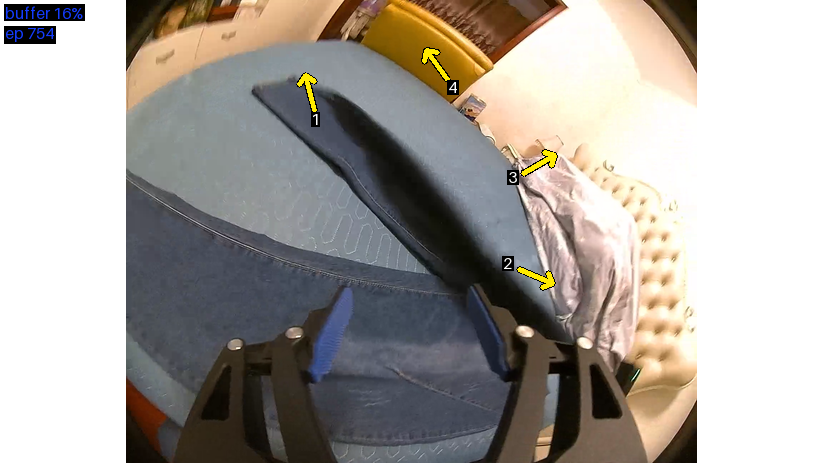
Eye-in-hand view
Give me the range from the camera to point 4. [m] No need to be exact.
1.05 m
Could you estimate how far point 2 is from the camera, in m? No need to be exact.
0.75 m
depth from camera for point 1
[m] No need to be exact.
0.51 m
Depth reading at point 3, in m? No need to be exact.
1.31 m
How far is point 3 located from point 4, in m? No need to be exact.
1.15 m
